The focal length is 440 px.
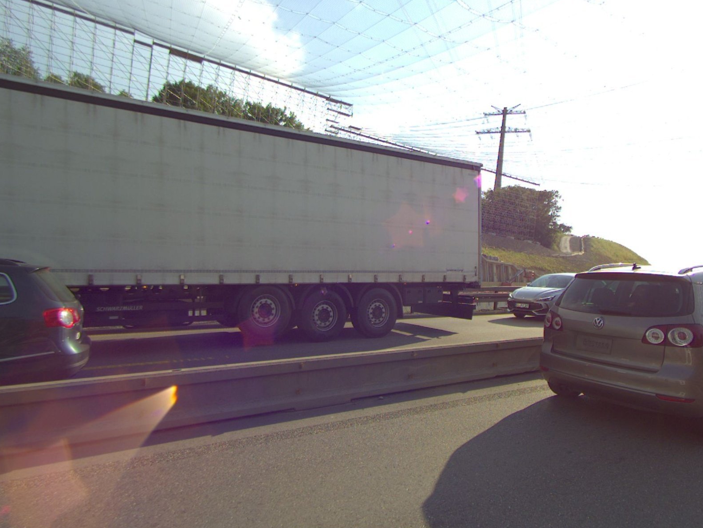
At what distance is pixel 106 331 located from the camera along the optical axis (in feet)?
15.0

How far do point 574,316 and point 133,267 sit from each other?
6.35 m

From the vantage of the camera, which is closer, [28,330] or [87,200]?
[28,330]

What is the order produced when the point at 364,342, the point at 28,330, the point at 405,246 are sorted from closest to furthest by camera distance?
the point at 28,330, the point at 364,342, the point at 405,246

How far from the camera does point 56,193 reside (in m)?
6.52

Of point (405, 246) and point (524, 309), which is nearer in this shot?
point (524, 309)

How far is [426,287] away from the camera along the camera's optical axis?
10043 mm

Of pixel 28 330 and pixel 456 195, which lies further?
pixel 456 195

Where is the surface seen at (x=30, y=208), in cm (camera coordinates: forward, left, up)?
(635, 463, 76)

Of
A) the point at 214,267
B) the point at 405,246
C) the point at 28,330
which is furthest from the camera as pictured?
the point at 405,246

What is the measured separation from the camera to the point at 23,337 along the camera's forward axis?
4.11m

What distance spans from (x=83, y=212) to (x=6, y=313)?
9.71 feet

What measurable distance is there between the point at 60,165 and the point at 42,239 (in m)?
1.09

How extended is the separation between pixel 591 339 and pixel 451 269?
273 inches

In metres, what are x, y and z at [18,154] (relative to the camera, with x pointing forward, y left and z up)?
(6.27, 4.73, 1.50)

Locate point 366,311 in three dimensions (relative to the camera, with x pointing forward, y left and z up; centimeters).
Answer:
(948, -34, -98)

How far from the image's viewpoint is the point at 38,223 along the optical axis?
6.40 metres

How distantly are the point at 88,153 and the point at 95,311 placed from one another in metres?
3.34

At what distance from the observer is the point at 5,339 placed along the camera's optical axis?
404 centimetres

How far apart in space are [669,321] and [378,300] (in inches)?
253

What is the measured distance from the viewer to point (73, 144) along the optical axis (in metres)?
6.63

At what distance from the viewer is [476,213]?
11093mm

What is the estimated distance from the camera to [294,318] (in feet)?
35.4
